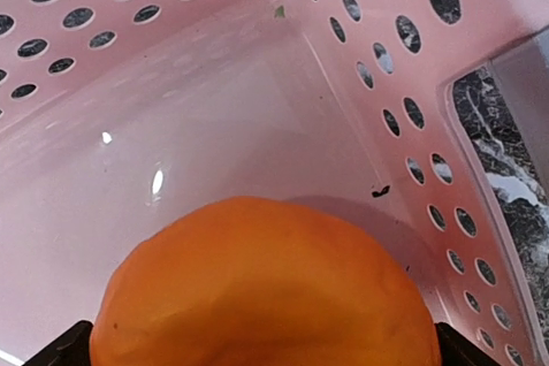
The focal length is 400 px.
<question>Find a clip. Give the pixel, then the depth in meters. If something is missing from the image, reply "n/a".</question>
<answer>n/a</answer>
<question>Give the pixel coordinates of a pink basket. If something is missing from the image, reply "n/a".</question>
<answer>192,23</answer>
